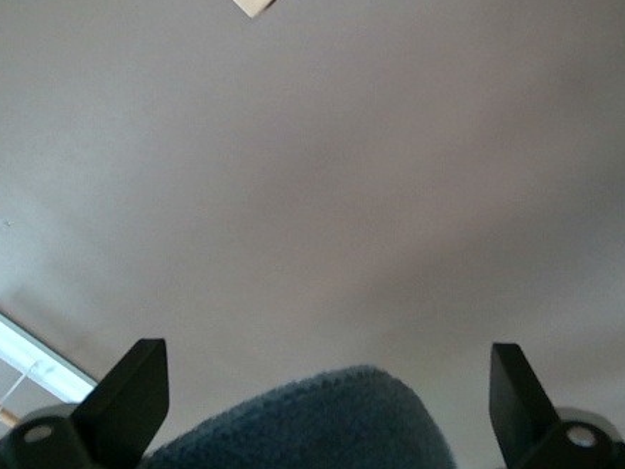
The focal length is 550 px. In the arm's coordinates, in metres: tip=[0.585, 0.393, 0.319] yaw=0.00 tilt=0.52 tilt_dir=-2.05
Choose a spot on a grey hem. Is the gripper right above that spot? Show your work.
Grey hem: at (317, 435)
Going straight down, the gripper lands at: (455, 12)
Gap right in the image: about -0.001 m
Gap up in the image: about -0.018 m
Image right, in the arm's axes = (cos(yaw), sin(yaw)) = (cos(0.00), sin(0.00)) = (1.000, 0.000)
Image up, in the arm's axes = (-sin(yaw), cos(yaw)) = (0.000, 1.000)
Move = gap right * image right + gap up * image up = -0.001 * (1.000, 0.000) + (-0.018) * (0.000, 1.000) = (-0.001, -0.018) m
New position = tip + move = (0.585, 0.393) + (-0.001, -0.018) = (0.584, 0.375) m
Length of the move = sqrt((-0.001)^2 + (-0.018)^2) = 0.018 m
Lined up (within 0.02 m)? 0.018 < 0.02, so yes
